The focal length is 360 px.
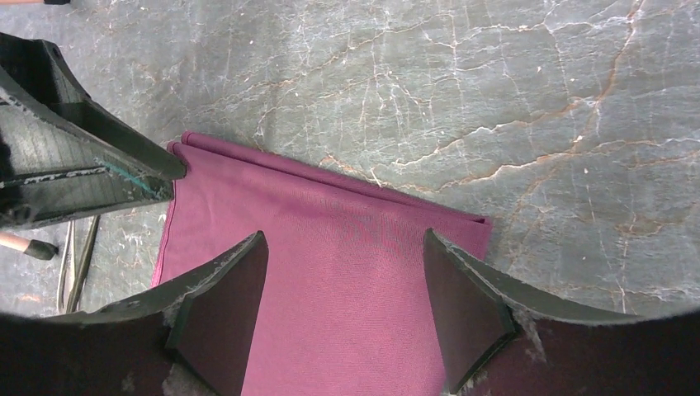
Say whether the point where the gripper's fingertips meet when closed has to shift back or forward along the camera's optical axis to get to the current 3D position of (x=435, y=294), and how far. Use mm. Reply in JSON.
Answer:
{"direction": "back", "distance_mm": 22}

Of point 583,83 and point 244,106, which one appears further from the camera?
point 244,106

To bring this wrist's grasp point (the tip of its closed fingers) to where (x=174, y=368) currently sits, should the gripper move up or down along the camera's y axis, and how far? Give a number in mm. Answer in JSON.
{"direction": "down", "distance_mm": 17}

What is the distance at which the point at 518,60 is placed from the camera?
6.60 inches

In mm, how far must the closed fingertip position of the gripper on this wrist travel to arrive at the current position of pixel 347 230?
63

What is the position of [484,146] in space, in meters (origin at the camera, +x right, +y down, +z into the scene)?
(0.067, -0.026, 0.174)

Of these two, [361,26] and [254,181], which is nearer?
[361,26]

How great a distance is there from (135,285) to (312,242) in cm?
20.8

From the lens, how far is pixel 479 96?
0.579ft

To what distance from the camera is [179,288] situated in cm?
8.8

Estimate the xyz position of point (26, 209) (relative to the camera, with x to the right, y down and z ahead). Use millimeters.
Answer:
(-165, 5, 182)

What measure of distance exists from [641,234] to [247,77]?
248 millimetres

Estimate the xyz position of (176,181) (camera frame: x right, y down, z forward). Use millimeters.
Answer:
(-144, -15, 298)

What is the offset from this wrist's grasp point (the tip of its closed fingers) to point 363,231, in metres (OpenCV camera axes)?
(0.010, 0.002, 0.057)

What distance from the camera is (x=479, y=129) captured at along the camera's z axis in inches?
6.93

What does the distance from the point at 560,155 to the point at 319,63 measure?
14.8 centimetres

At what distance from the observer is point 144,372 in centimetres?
6.1

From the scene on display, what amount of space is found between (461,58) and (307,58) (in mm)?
101

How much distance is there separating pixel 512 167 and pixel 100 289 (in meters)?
0.395

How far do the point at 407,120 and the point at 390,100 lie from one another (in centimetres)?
1.6

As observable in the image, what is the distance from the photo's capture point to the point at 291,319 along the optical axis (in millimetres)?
232

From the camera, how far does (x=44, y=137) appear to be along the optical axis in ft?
0.584

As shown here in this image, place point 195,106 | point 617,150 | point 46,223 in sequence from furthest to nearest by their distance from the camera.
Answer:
1. point 195,106
2. point 46,223
3. point 617,150

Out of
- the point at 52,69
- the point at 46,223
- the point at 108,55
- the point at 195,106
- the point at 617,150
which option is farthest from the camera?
the point at 108,55

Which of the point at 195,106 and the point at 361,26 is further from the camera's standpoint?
the point at 195,106

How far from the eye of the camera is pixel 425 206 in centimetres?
18.8

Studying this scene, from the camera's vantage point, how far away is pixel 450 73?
0.603 ft
